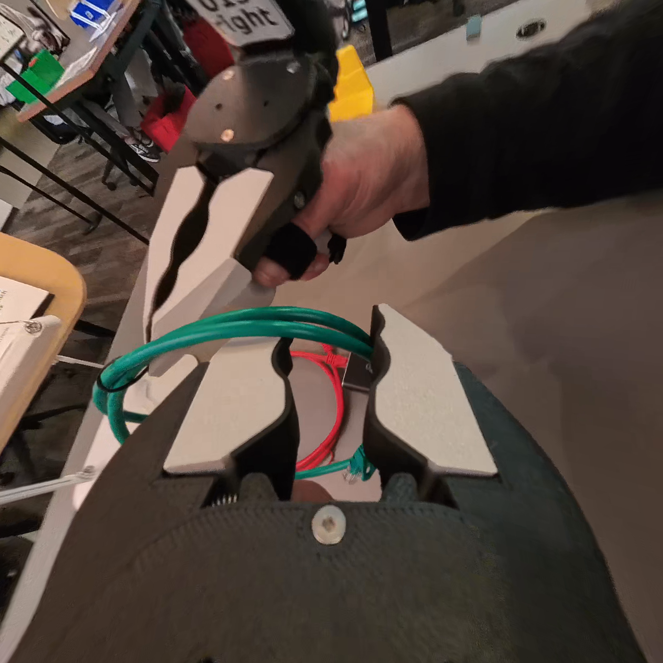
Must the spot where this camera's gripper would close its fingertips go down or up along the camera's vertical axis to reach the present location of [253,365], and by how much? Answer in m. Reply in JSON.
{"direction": "down", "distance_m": 0.022}

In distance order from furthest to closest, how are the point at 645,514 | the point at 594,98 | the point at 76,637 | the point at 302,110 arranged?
the point at 645,514 > the point at 594,98 > the point at 302,110 > the point at 76,637

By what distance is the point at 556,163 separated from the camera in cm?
18.9

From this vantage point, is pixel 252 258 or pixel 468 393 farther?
pixel 252 258

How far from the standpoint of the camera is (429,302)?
1.012 feet

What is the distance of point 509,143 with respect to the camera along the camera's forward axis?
184 millimetres

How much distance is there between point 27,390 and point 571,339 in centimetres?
49.6

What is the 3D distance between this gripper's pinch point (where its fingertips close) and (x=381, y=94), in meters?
0.512

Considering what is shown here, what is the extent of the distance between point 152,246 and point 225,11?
0.103 meters

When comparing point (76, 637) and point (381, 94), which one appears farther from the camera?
point (381, 94)

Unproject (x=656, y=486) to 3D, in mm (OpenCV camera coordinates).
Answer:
(230, 110, 197)

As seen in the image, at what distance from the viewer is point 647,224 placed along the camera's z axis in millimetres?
256

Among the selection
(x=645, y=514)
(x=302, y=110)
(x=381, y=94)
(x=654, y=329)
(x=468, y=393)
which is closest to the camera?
(x=468, y=393)

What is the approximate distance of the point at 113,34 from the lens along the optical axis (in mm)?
1572

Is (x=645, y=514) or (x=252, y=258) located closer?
(x=252, y=258)

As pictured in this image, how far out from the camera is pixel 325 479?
0.282m

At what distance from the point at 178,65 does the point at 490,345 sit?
3609 mm

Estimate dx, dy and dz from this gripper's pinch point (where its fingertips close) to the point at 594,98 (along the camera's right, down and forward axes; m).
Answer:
(0.160, -0.131, 0.027)

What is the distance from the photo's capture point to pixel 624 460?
0.208 m

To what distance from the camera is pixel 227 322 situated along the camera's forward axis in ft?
0.323

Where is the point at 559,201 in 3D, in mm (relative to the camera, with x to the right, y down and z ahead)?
(175, -100, 214)

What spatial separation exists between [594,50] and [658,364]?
225mm

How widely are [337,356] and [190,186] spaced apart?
0.208 metres

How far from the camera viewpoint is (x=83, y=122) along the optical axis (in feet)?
6.394

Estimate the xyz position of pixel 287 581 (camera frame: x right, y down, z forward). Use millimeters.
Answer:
(-7, 38, 43)

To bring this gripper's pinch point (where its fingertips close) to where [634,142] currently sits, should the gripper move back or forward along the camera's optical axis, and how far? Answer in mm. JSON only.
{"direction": "forward", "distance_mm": 34}

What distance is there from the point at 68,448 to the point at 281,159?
2110mm
